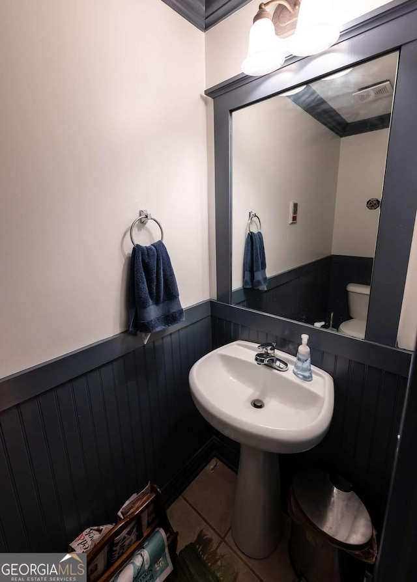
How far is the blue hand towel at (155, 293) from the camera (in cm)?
105.8
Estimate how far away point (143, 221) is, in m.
1.053
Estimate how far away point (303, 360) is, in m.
1.052
